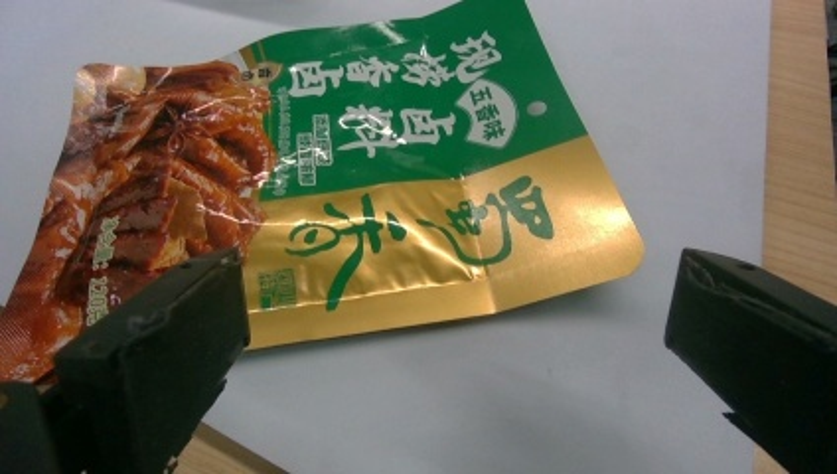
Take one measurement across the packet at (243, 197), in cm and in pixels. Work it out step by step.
True size ≈ 22.8 cm
Edge pixels: (38, 233), (588, 138)
Size in the image = √((588 − 38)² + (233 − 138)²) = 558 px
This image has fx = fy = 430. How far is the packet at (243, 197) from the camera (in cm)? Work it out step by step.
Depth = focal length × true size ÷ size in the image = 430 × 22.8 ÷ 558 = 17.6 cm
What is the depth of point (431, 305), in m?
0.153
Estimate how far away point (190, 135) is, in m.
0.190
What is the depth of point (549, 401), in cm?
14.3
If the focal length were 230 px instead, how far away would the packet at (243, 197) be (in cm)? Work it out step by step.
Depth = focal length × true size ÷ size in the image = 230 × 22.8 ÷ 558 = 9.4 cm
